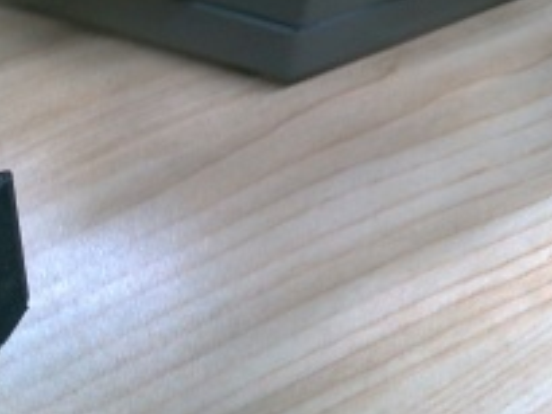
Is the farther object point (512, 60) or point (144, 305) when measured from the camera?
point (512, 60)

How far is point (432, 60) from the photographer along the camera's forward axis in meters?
0.20

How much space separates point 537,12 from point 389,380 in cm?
15.0

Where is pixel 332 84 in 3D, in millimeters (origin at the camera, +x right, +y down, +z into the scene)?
(18, -40, 188)

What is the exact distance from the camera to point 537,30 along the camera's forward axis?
0.21m

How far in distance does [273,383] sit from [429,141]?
88mm

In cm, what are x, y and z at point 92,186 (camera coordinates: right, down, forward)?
(-5.1, -0.6, 16.0)

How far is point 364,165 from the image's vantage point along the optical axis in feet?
0.58

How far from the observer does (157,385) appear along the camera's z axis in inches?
5.52

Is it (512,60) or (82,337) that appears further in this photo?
(512,60)

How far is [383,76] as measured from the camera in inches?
7.59

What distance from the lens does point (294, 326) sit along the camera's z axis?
15.1 centimetres

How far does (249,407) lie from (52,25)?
134 millimetres

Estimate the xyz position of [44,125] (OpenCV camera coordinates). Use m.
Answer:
(-0.068, -0.024, 0.167)

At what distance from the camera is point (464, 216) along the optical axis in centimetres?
17.3

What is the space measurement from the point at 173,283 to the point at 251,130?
0.175 feet

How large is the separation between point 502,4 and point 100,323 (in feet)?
0.58

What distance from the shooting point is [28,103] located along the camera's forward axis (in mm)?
170

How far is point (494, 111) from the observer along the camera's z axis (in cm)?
19.2
